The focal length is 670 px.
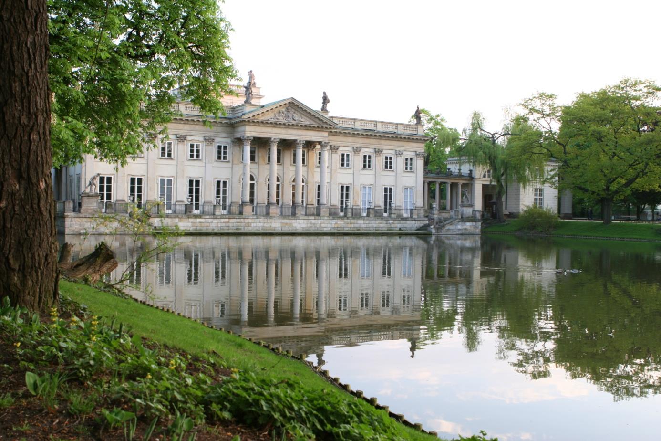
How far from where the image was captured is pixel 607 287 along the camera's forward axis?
67.1ft

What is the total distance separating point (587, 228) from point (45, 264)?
2284 inches

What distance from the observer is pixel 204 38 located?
18.2 meters

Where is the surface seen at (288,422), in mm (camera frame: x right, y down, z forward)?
(-325, 1554, 5137)

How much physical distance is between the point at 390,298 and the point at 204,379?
464 inches

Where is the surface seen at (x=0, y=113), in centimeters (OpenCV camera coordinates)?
(-335, -109, 677)

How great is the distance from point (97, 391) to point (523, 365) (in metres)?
7.10

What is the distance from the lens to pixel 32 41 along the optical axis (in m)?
6.92

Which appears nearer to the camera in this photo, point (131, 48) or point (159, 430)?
point (159, 430)

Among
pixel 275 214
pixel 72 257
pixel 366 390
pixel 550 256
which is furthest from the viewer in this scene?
pixel 275 214

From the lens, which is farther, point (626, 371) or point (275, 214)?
point (275, 214)

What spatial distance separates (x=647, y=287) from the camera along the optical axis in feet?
68.4

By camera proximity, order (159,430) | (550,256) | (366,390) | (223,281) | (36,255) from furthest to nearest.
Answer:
(550,256) > (223,281) > (366,390) > (36,255) > (159,430)

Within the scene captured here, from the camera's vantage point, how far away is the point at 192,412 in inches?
201

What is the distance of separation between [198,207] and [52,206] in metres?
45.9

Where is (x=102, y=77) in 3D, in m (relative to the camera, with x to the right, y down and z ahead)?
(-5.50, -3.44, 16.08)

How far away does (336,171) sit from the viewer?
195ft

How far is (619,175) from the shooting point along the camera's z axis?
55000 mm

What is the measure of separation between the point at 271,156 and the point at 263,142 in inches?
76.8

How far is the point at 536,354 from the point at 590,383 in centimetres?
156

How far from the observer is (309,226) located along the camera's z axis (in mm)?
53250

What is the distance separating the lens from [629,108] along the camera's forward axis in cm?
5469

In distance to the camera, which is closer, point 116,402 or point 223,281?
point 116,402
